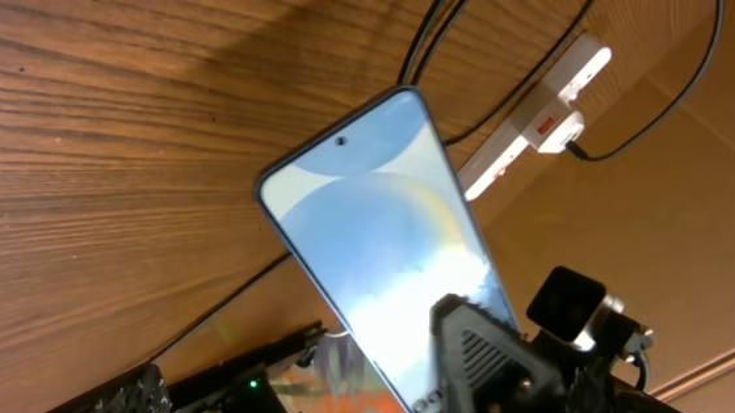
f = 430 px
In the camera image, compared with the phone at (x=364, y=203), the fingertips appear lower.
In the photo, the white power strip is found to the right of the gripper.
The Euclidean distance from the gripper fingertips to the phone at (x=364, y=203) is 89 millimeters.
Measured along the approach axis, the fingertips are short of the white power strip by 342 millimeters.
